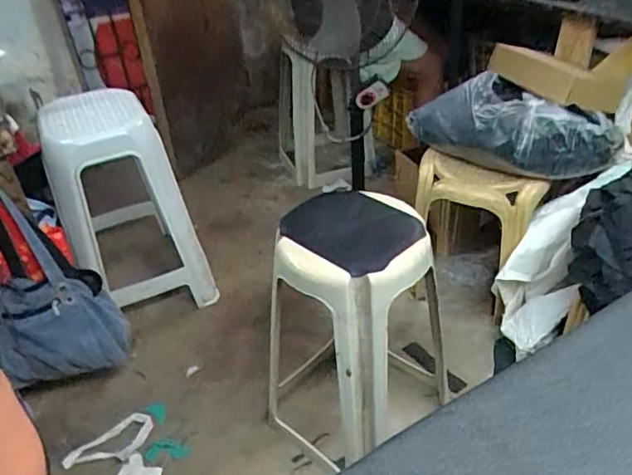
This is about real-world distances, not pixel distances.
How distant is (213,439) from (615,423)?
1103 mm

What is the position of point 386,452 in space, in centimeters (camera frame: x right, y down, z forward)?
(5.7, 17.5, 43.2)

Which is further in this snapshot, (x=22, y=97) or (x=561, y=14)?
(x=22, y=97)

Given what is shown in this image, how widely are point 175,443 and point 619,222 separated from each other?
111.3 centimetres

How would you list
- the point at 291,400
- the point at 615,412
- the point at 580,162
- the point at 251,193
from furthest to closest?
the point at 251,193 → the point at 291,400 → the point at 580,162 → the point at 615,412

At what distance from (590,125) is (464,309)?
609 mm

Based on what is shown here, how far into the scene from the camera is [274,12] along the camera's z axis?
2.260 metres

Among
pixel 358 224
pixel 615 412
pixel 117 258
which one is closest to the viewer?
pixel 615 412

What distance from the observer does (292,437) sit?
127.7 cm

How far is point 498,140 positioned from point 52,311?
1.147 meters

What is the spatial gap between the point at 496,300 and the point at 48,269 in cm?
114.0

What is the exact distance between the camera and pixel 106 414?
144.8cm

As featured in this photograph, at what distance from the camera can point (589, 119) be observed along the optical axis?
1187 mm

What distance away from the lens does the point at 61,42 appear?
2.510 m

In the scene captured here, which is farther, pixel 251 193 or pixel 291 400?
pixel 251 193

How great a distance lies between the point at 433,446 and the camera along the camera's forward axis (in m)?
0.424

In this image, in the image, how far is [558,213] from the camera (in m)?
1.275

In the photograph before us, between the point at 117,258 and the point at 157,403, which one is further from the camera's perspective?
the point at 117,258

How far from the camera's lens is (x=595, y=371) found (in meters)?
0.450

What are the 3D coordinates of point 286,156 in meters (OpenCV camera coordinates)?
(-0.142, -0.389, 2.540)

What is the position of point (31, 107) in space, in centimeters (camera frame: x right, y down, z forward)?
(-130.5, -59.6, 242.7)

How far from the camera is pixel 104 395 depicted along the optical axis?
1493mm

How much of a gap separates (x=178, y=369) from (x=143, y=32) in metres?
1.383
